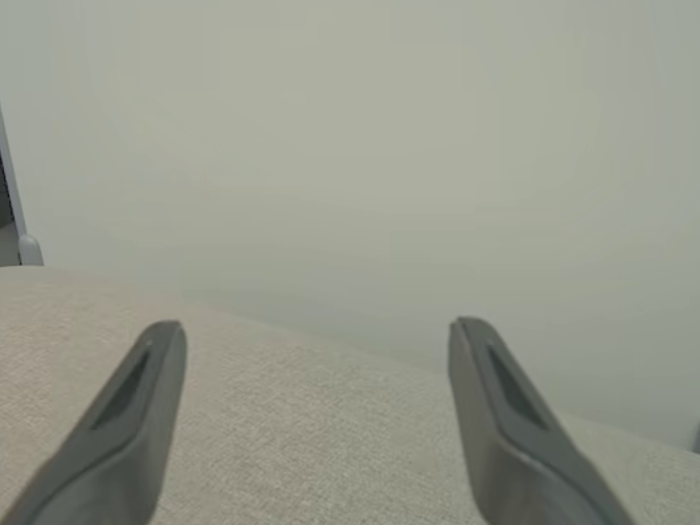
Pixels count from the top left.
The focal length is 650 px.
The grey wall at 387,17 sits 625 mm from the camera.
In camera coordinates, pixel 651,143 has a depth of 557 mm.
Looking at pixel 177,78 and pixel 277,405, what sits nearer the lens is pixel 277,405.
Looking through the camera, pixel 541,146 is about 598 mm away.
From the lens, pixel 646,332 is about 609 mm away.
Pixel 470,69 appears at a camera distance of 606 mm.
Relative to the camera, pixel 594,180 sits at a depth of 587 mm.
As the crow flies, the grey wall at 387,17 to pixel 594,180 is 242 mm.
